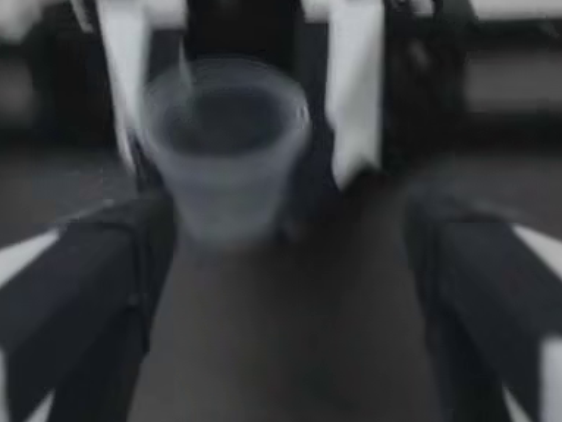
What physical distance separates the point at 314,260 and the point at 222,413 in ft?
0.466

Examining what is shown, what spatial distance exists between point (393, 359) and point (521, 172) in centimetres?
22.2

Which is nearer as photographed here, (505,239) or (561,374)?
(561,374)

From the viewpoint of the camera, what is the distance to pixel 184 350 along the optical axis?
49.3 centimetres

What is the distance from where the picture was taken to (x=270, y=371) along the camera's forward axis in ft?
1.560

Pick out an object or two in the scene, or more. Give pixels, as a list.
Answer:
- cup [225, 148]

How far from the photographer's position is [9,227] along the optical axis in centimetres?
60.8

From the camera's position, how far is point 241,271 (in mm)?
555

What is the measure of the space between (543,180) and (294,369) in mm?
252

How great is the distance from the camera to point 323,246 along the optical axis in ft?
1.883

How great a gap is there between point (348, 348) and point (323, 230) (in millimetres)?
118

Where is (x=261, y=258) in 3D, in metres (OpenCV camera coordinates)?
(-0.012, 0.029, 0.565)

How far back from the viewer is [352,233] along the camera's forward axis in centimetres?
58.6

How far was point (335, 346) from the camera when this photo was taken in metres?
0.490

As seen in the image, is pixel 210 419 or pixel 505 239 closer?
pixel 505 239

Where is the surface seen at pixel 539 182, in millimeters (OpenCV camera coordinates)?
(174, -19, 632)

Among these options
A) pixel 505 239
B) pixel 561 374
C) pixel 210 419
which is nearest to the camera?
pixel 561 374

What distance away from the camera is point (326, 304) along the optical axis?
0.524m
